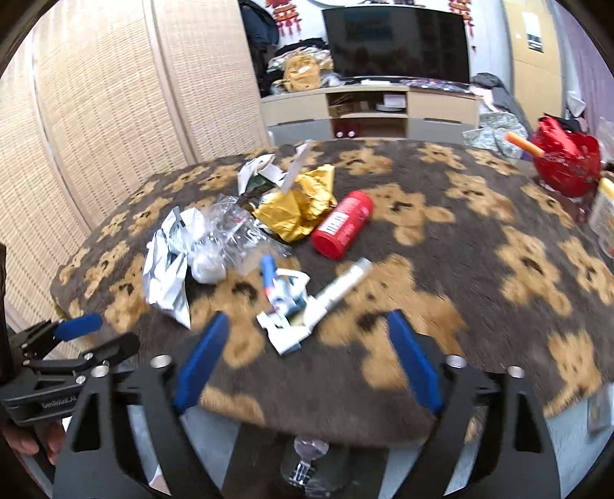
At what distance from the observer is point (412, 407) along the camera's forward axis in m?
0.120

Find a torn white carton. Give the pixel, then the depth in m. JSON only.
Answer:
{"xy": [307, 307], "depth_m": 0.172}

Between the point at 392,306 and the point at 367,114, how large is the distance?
4.923 feet

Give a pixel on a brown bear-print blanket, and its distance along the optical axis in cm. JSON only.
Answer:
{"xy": [441, 269], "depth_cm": 19.6}

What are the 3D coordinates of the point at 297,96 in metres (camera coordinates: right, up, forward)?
(-0.056, 0.998, 1.282)

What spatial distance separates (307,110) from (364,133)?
0.415 meters

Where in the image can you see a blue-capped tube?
[269, 273]

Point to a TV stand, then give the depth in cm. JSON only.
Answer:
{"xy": [376, 111], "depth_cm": 130.3}

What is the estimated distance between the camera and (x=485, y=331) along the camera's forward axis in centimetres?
14.1

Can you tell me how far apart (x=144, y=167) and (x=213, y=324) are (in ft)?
2.701

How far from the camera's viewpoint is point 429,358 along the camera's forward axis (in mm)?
73

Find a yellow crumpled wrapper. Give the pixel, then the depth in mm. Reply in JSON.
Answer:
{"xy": [303, 204], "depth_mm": 245}

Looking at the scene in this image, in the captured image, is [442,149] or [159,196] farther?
[159,196]

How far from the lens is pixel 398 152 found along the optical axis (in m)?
0.409

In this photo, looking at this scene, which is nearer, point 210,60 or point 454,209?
point 454,209

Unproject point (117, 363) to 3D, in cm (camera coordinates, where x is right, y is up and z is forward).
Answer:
(-12.7, -7.4, 10.7)

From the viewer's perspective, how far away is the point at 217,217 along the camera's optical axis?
270 mm

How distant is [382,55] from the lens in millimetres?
1188

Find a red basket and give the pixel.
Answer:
[568, 161]

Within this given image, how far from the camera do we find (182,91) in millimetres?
601

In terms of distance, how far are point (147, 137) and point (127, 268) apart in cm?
58.1

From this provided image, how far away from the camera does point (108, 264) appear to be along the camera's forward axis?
31.2 cm
